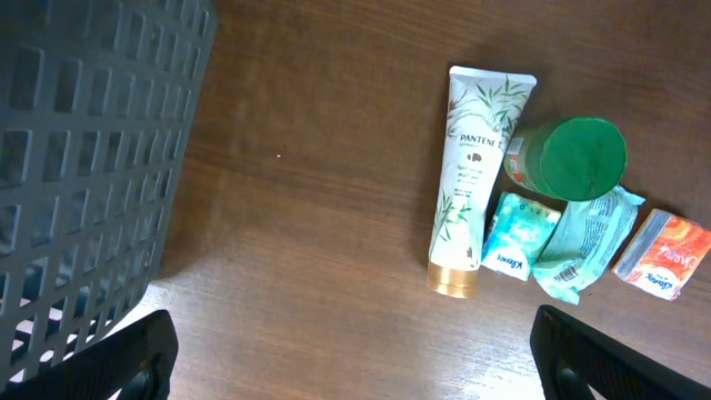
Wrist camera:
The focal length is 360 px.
Input: Quick one: is the orange packet located at x=668, y=249 leftward of the tool tip? True or false?
Output: False.
Input: The pale green pouch located at x=596, y=222 or the green-lidded jar located at x=567, y=156 — which is the hand nearer to?
Output: green-lidded jar
Input: Determine whether the tube located at x=490, y=93 is positioned to the right of the gripper in the frame. True or false?
Output: True.
Input: Suppose you drive the end effector forward by 40 cm. Would you still come up short of the orange packet located at x=668, y=249? True or false?
Output: False.
Input: By how much should the gripper move forward to bring its tips level with the tube located at x=490, y=93 (centimeters)? Just the number.
Output: 26.6
